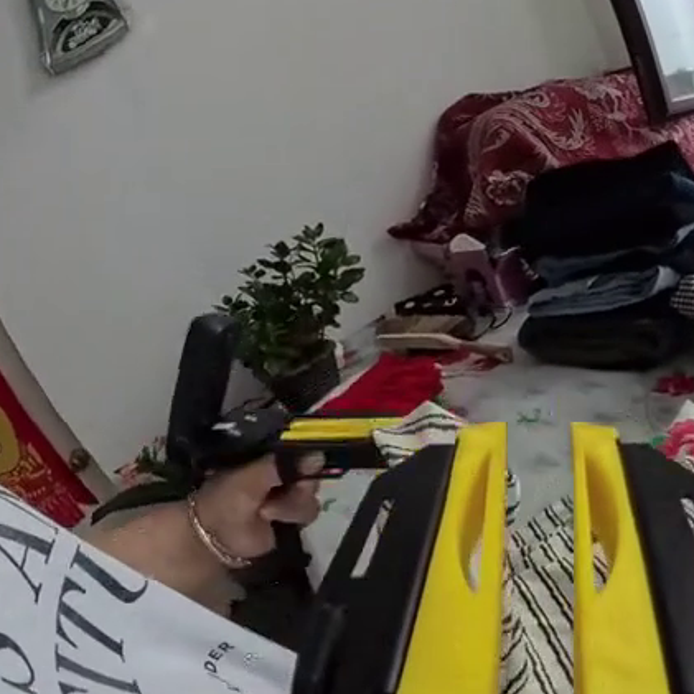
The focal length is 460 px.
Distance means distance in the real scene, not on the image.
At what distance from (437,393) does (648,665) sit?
114.8cm

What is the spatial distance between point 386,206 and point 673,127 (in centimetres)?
123.2

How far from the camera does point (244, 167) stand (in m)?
1.714

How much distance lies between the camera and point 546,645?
0.445 metres

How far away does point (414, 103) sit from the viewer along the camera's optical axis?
1793 millimetres

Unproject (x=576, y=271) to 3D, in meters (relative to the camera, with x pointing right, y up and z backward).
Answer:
(0.521, 0.196, -0.991)

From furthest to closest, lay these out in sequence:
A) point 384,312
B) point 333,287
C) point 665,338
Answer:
point 384,312
point 333,287
point 665,338

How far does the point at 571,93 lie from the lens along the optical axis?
152.8 cm

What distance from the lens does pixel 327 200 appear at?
5.844 ft

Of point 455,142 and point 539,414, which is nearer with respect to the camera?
point 539,414

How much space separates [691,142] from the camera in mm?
1487

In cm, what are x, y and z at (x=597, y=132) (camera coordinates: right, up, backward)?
(86.2, 85.2, -148.7)

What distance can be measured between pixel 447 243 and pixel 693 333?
995 millimetres

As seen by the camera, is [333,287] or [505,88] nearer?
[333,287]

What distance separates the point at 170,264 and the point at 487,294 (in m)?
1.137

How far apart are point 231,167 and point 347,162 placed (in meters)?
0.430

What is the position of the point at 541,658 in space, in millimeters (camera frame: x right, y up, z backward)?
(213, -373, -432)

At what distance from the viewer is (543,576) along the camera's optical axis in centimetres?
54.0

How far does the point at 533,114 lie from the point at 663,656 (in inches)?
70.49

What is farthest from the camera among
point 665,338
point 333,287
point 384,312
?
point 384,312

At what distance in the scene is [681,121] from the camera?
1.509 metres

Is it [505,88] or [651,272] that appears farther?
[505,88]

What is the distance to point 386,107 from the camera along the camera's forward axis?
5.835ft
